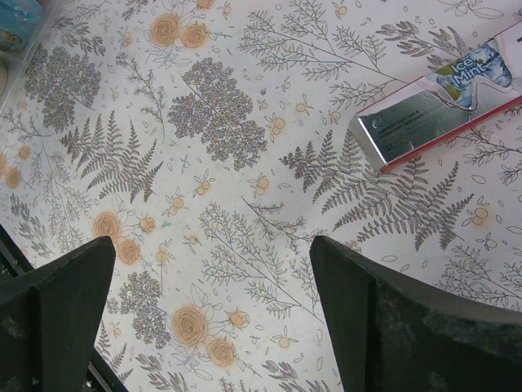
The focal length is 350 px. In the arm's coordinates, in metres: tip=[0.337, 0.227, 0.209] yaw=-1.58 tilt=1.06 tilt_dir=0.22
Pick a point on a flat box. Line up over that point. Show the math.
Flat box: at (452, 94)
Where the gripper would land: (293, 245)
Gap right in the picture ≈ 0.126 m
Gap up in the picture ≈ 0.106 m
Picture right, in the arm's axes = (cos(yaw), sin(yaw)) = (cos(-1.58), sin(-1.58)) = (-0.009, -1.000)
Picture up, in the arm's axes = (-sin(yaw), cos(yaw)) = (1.000, -0.009)
Move = gap right * picture right + gap up * picture up = 0.126 * (-0.009, -1.000) + 0.106 * (1.000, -0.009) = (0.105, -0.127) m
Target = tip + move = (0.337, 0.227) + (0.105, -0.127) = (0.442, 0.100) m
Distance to move = sqrt(0.105^2 + (-0.127)^2) = 0.165 m
Lined up to begin with (within 0.02 m)? 0.165 >= 0.02, so no
